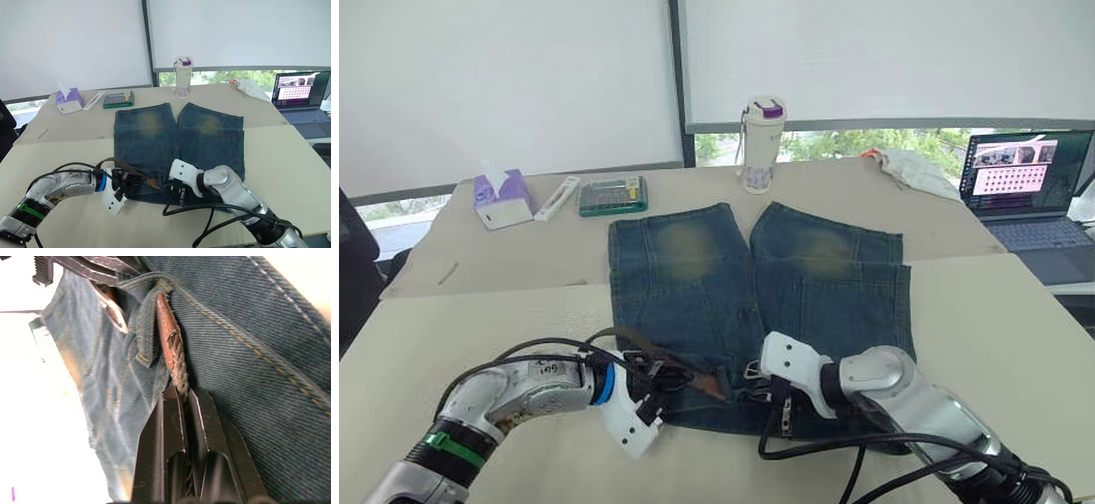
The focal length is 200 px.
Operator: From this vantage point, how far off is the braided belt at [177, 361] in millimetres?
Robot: approximately 92 mm
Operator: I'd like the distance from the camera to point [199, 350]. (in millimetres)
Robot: approximately 95 mm
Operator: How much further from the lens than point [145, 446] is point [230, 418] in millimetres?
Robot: approximately 22 mm
